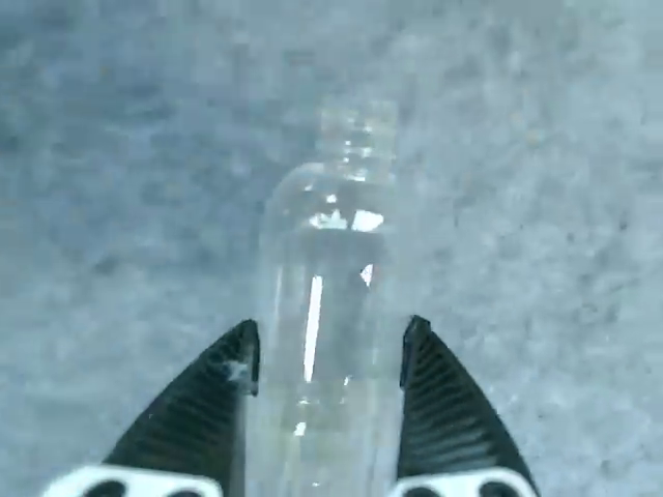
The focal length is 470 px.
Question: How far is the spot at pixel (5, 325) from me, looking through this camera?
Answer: 0.141 metres.

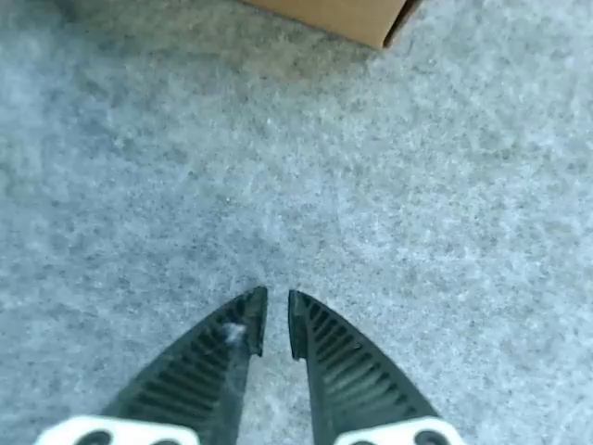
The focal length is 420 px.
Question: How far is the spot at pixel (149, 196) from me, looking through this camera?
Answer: 0.132 metres.

